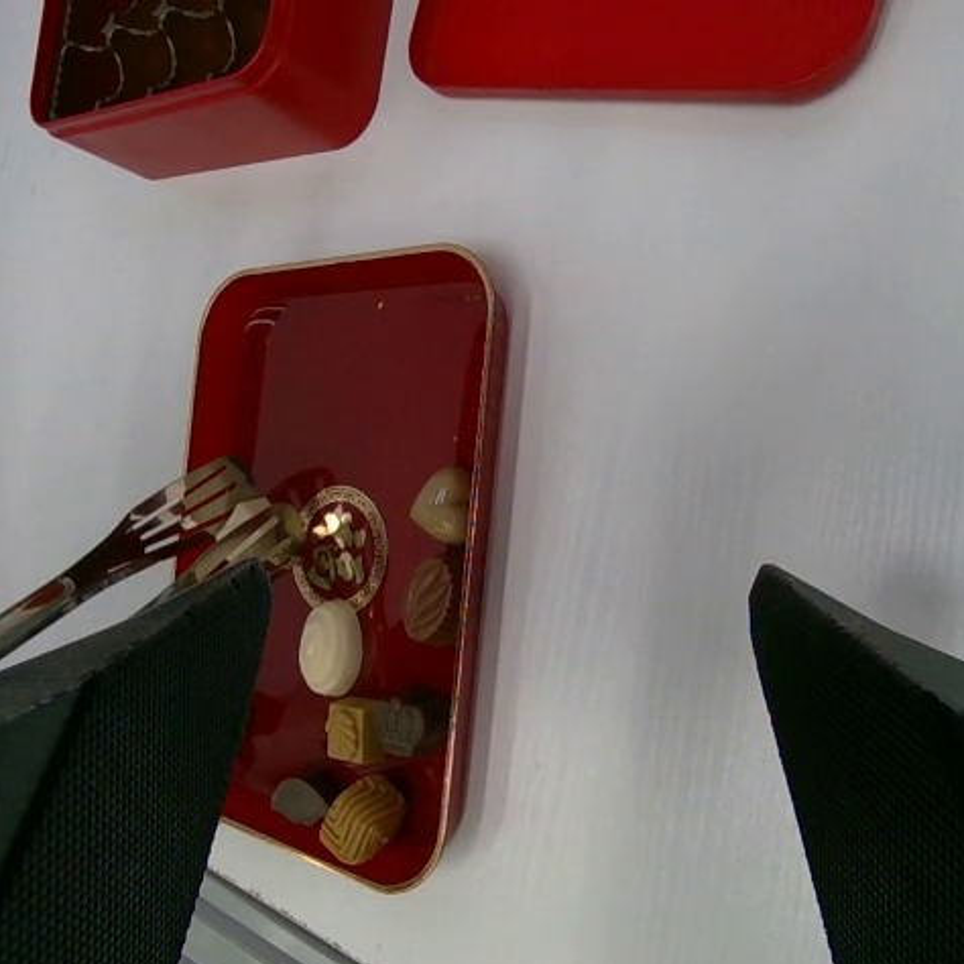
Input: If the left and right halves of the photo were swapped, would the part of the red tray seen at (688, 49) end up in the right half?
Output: No.
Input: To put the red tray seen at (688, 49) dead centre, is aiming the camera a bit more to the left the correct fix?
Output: No.
